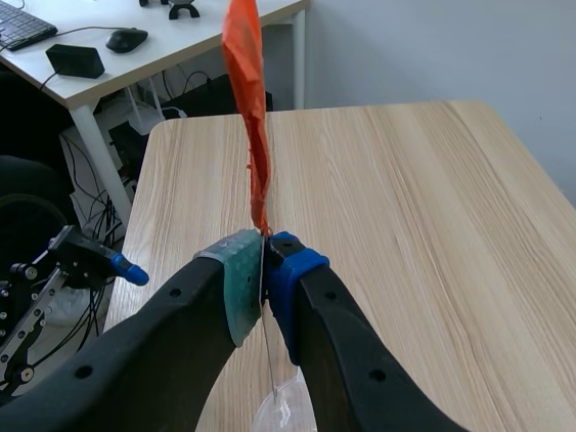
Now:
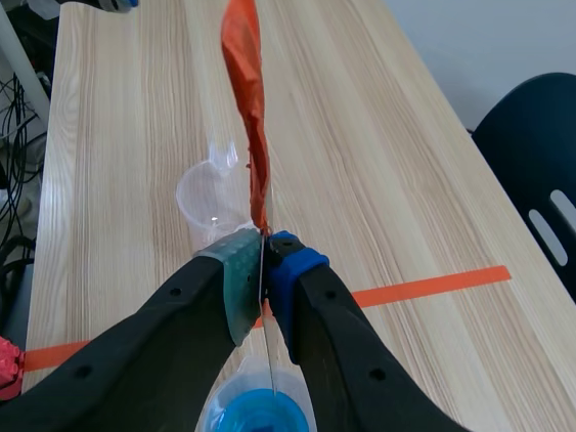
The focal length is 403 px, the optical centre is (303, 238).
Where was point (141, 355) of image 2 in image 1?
on the gripper
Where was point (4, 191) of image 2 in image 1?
[87, 293]
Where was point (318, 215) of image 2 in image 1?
hidden
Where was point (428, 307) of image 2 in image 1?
out of view
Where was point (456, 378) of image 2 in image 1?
out of view
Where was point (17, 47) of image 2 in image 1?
[110, 168]
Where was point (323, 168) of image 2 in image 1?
[443, 350]
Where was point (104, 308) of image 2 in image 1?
out of view
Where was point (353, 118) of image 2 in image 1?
[477, 271]
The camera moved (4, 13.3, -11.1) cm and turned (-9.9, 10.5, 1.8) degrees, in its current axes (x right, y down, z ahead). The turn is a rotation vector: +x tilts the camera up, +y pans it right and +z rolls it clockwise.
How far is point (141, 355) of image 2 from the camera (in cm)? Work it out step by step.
In image 1: it moves with the camera, so can't triangulate
Depth by eye: about 6.9 cm
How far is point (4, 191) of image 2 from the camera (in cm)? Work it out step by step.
In image 1: (87, 293)
Lens distortion: small
Without the rotation = (87, 293) rotated by (9.9, -10.5, -1.8) degrees = (-16, 234)
Parallax in y = 234 - 191 = 43 px
Pixels from centre = 234 - 238 = -4 px
Depth = (focal length * move down - pixels from centre * move ahead) / parallax = (403 * 13.3 - (-4) * (-11.1)) / 43 = (5359.9 - 44.4) / 43 = 5315.5 / 43 = 123.6 cm
